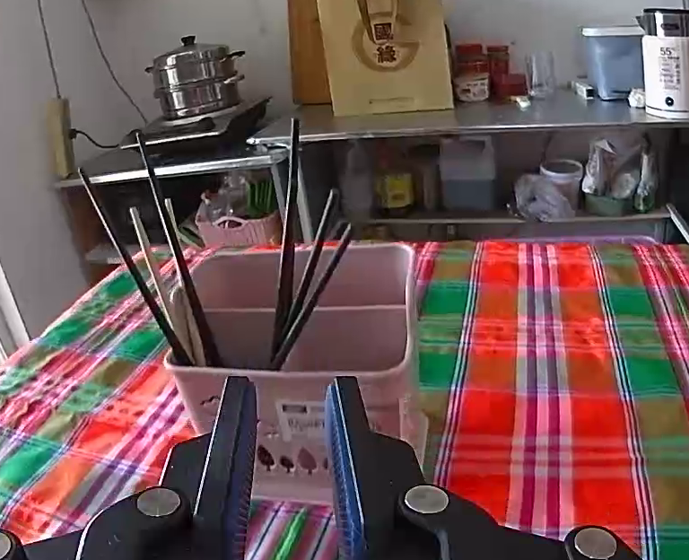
What's the 3D distance the spot at pixel (151,136) to the spot at pixel (8,214)?
0.46 meters.
What's the camera's distance to the spot at pixel (580,442)?
0.35 meters.
I'd like to know the distance between the spot at pixel (219,525) and the spot at pixel (498,178).
1.56 meters.
I'd like to know which is nearer the camera: the spot at pixel (8,214) or the spot at pixel (498,178).
The spot at pixel (8,214).
Calculate the distance from the spot at pixel (350,103) to the spot at pixel (208,58).
0.40 meters.
What depth would a depth sensor at the camera report for the spot at pixel (350,103)?
1.36 meters.
Is the spot at pixel (219,525) nearer to the point the photo was taken from than the spot at pixel (208,58)?
Yes.
